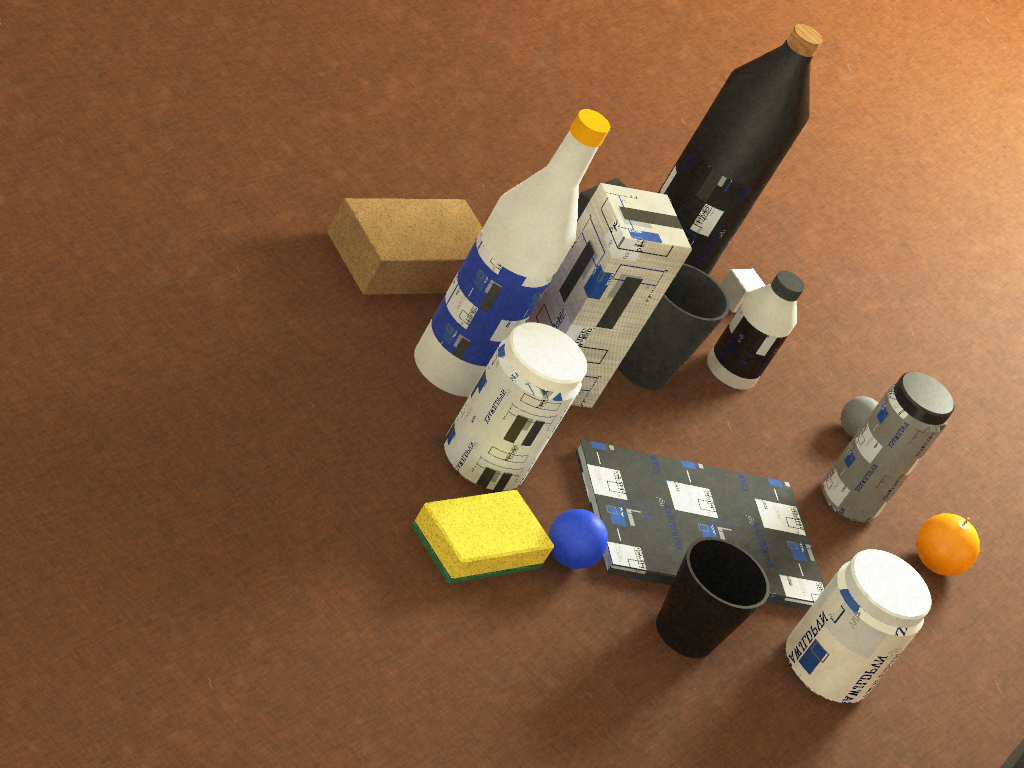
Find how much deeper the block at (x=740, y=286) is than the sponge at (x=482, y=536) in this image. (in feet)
1.5
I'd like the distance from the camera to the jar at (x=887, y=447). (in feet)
7.8
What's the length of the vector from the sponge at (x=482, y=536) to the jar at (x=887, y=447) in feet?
1.5
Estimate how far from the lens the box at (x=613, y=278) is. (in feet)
7.5
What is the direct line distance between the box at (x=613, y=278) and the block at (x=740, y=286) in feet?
1.2
